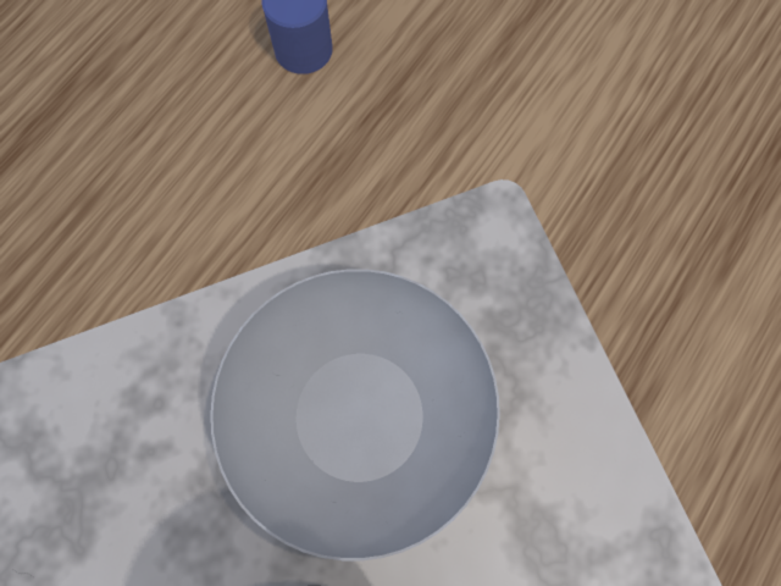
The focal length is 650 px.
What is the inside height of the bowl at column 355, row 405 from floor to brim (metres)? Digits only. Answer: 0.040
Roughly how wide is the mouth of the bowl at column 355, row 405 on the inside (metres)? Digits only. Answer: 0.117
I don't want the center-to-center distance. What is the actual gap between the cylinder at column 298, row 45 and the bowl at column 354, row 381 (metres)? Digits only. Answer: 0.136
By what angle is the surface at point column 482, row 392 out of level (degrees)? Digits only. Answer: 62
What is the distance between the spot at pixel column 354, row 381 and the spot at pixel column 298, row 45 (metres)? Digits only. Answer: 0.180
